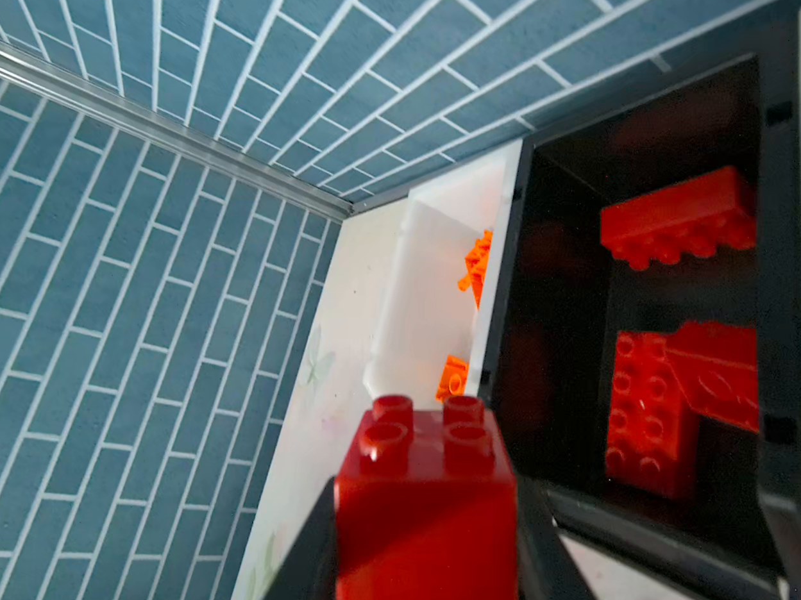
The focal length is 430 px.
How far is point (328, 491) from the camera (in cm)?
8.8
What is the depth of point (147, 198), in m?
0.615
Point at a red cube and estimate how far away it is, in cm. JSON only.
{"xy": [425, 486], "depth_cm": 7.1}
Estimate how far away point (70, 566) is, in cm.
54.0
